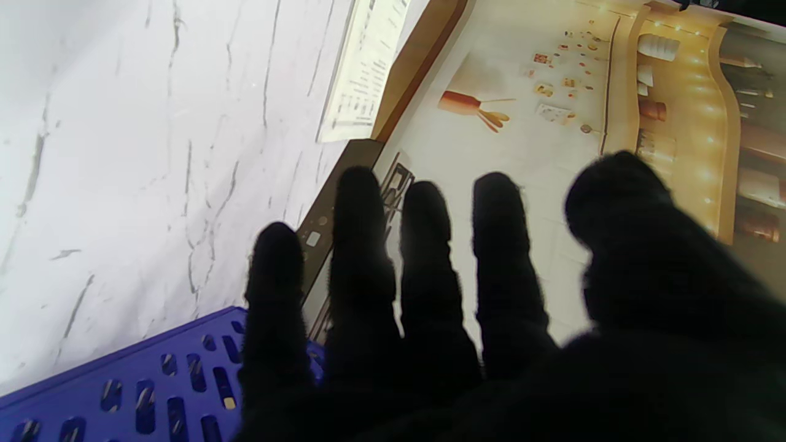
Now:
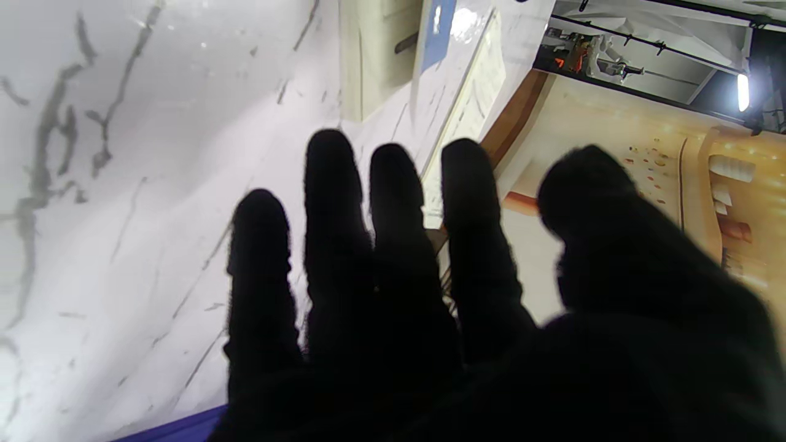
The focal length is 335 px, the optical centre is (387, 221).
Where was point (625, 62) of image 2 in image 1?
out of view
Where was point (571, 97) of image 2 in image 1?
out of view
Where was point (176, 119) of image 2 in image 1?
out of view
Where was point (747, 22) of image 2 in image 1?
out of view
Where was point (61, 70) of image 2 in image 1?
out of view
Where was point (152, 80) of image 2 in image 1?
out of view
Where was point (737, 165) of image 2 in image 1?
[663, 44]
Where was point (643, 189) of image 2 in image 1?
[574, 77]
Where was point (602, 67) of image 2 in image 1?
out of view
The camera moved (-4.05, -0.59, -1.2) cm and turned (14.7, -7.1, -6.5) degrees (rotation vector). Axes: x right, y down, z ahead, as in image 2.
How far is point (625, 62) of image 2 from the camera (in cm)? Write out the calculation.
Match in image 1: out of view, so can't triangulate
Depth by eye: about 247.7 cm
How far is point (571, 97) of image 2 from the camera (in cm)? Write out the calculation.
Match in image 1: out of view, so can't triangulate
Depth by eye: about 90.8 cm
